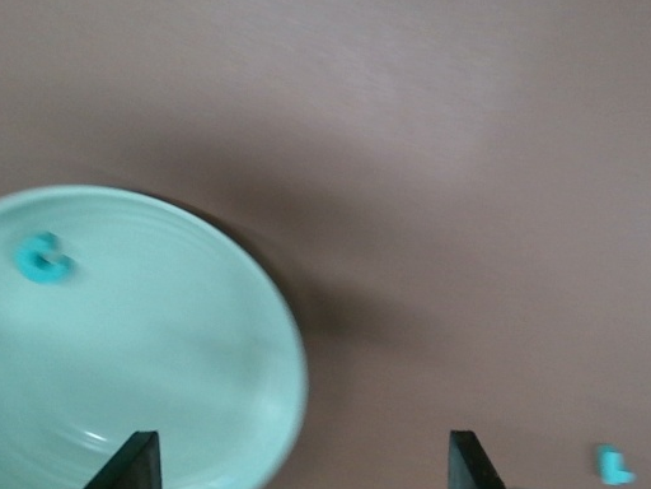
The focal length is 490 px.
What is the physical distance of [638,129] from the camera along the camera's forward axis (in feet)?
0.827

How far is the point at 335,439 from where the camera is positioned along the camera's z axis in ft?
0.974

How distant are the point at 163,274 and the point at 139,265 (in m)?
0.013

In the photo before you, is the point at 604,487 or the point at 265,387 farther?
the point at 604,487

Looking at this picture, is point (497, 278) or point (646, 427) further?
point (646, 427)

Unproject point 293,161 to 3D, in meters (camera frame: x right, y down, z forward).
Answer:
(-0.016, -0.042, 0.252)

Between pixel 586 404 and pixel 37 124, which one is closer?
pixel 37 124

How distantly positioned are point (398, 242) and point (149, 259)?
0.131m

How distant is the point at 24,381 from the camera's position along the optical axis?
0.273m

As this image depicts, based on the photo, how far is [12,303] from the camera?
0.854 feet

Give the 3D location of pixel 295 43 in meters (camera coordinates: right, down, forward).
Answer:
(-0.014, -0.095, 0.237)

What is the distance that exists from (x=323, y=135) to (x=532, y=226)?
122mm

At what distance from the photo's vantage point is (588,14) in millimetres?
237

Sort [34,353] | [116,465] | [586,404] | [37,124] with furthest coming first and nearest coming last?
[586,404], [34,353], [37,124], [116,465]

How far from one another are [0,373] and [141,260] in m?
0.104

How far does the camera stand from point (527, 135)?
0.825 feet

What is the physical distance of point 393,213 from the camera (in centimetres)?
26.0

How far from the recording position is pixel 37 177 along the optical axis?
25.1 cm

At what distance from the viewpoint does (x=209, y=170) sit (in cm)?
25.2

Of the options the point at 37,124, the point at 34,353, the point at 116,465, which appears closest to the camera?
the point at 116,465

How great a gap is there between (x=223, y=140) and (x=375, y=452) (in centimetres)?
20.4

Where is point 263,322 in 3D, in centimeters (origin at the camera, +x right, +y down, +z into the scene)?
(-3.2, 4.1, 26.0)

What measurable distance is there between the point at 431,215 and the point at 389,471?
0.164 meters
